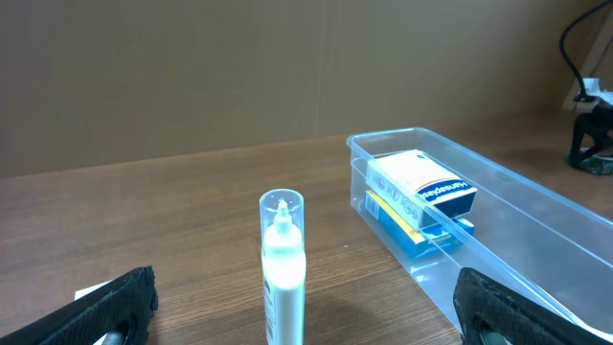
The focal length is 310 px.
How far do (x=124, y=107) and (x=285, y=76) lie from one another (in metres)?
0.286

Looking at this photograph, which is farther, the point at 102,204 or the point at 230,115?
the point at 230,115

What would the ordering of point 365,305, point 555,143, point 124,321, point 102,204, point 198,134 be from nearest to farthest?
point 124,321 < point 365,305 < point 102,204 < point 198,134 < point 555,143

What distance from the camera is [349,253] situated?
0.363 m

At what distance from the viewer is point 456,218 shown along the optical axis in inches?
14.02

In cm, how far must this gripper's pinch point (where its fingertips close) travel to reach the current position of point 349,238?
29.9

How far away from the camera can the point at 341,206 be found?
0.447 metres

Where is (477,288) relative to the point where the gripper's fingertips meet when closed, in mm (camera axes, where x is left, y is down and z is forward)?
(-47, -3, -12)

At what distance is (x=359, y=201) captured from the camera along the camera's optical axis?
16.49 inches

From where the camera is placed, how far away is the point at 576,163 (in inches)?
22.06

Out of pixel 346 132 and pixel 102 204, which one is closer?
pixel 102 204

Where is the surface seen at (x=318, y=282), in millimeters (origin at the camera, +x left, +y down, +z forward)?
(-11, 114, 325)

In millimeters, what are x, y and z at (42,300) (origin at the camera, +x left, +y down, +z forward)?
(257, 123, 299)

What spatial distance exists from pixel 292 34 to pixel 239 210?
332 millimetres

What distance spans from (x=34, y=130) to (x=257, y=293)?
18.26 inches

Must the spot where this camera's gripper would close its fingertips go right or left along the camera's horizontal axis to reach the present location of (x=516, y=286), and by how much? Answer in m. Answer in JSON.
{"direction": "right", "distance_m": 0.131}

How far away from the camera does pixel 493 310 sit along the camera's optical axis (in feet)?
0.248

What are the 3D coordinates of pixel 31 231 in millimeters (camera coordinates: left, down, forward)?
(349, 73, 388)

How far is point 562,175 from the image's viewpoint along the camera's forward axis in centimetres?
53.6

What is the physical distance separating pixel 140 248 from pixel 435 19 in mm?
675

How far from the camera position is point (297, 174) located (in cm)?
52.5

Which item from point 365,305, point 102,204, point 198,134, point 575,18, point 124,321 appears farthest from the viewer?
point 575,18

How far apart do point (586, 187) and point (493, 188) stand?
11.45 inches

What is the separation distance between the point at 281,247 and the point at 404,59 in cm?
59.3

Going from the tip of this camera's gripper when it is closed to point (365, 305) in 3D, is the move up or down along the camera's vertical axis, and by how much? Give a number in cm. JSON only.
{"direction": "down", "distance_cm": 9.4}

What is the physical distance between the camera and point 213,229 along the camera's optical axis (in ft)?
1.302

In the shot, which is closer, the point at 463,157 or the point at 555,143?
the point at 463,157
